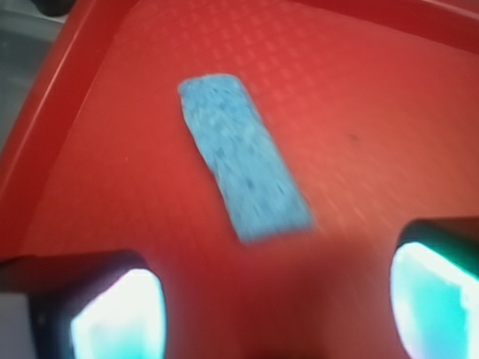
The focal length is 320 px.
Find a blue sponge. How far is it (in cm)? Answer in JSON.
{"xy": [264, 201], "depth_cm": 11.2}
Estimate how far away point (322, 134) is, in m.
0.138
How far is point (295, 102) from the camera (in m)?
0.141
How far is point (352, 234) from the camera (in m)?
0.128
